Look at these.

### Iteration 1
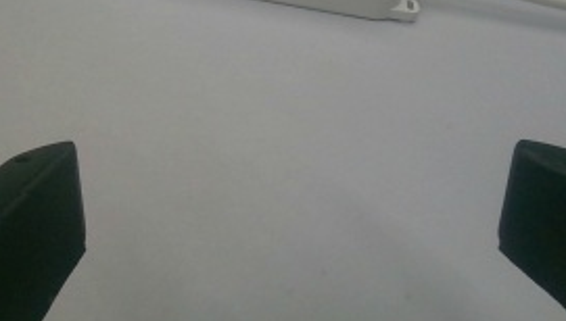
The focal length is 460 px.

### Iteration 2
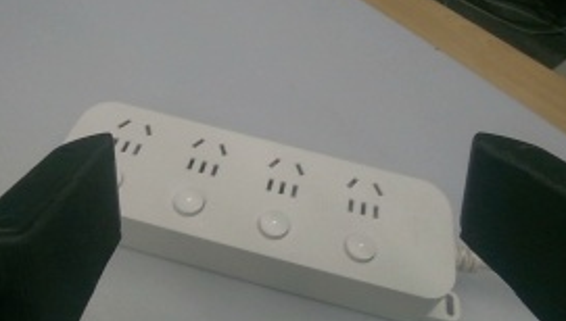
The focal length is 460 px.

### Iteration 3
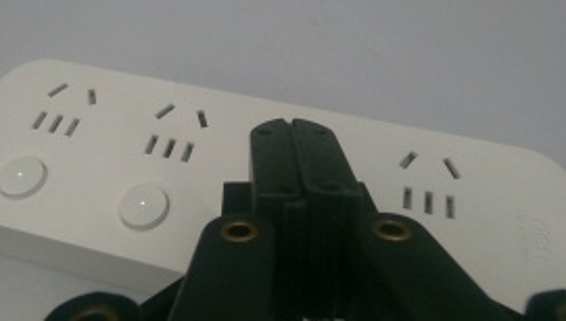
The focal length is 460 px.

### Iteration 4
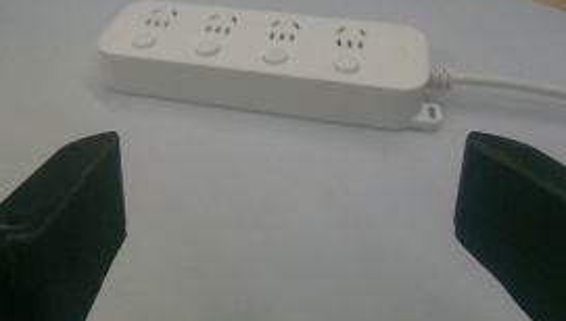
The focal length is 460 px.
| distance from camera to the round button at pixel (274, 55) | 27cm |
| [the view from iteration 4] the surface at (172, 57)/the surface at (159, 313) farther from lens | the surface at (172, 57) |
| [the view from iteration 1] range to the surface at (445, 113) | 23cm |
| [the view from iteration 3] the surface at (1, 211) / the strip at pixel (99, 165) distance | 3cm |
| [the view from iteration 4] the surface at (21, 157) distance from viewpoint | 25cm |
